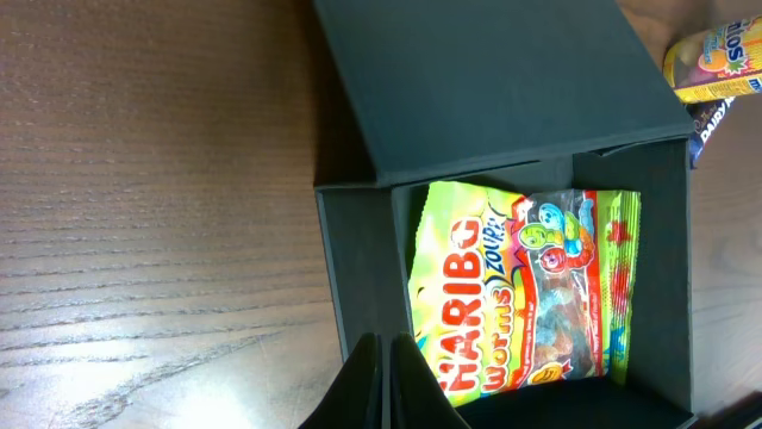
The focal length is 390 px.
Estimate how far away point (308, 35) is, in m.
0.20
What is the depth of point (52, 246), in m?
0.16
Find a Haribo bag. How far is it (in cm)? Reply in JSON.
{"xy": [522, 275], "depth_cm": 24.4}
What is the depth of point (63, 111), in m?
0.15
